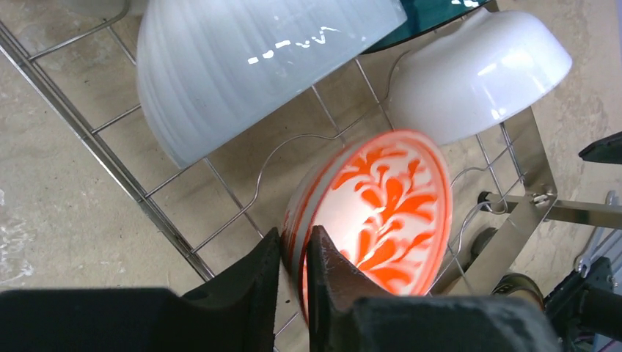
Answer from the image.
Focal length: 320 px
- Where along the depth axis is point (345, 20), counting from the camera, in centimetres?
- Point (345, 20) sits about 9.6 cm away.
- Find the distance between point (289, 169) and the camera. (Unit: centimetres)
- Estimated at 24.6 cm.
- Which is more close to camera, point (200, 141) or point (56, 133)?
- Point (200, 141).
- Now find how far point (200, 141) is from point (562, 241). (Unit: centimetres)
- It comes to 54.5 cm.
